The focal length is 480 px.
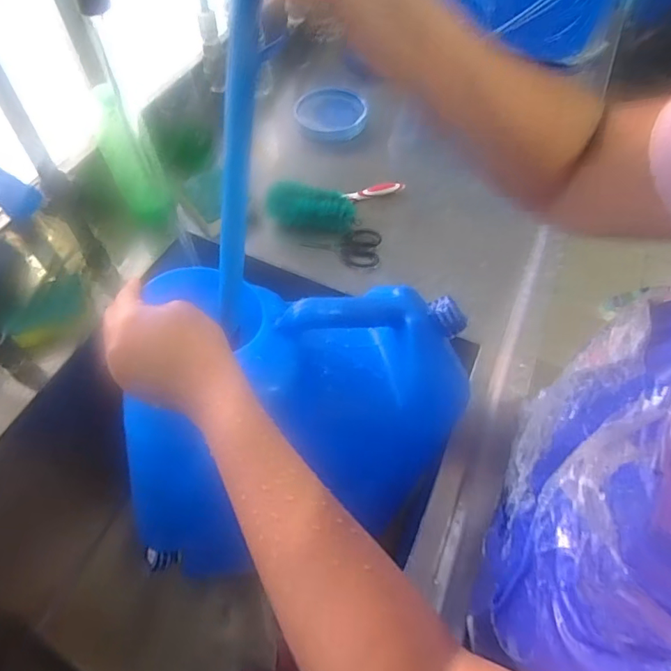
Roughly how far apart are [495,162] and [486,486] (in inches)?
12.54

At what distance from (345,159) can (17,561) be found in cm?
75.4

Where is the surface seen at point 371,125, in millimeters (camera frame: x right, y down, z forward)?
(56, -336, 738)

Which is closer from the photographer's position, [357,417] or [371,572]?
[371,572]

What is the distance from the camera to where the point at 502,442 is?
1.693 ft

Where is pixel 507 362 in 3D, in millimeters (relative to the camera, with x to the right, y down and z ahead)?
(186, 26, 551)

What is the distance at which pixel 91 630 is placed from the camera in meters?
0.708

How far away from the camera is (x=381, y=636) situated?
0.875ft

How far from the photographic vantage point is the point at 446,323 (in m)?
0.473

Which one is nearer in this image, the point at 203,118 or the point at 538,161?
the point at 538,161

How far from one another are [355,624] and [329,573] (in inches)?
1.03

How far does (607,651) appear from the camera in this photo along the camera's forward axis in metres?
0.224

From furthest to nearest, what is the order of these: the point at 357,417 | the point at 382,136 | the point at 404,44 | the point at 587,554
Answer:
the point at 382,136, the point at 357,417, the point at 404,44, the point at 587,554

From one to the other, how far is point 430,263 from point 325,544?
1.378 feet

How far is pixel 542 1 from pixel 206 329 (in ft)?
2.664

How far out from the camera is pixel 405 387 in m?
0.469

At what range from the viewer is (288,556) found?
0.944 ft

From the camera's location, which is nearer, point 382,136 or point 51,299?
point 51,299

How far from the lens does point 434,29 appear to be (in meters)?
0.275

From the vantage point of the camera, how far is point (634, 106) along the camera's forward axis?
1.045 ft

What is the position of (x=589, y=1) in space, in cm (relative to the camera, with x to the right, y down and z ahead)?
(40.7, -54.0, 74.9)

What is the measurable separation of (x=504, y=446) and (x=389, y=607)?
27.8 cm

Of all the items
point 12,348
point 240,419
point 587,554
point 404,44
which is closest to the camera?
point 587,554
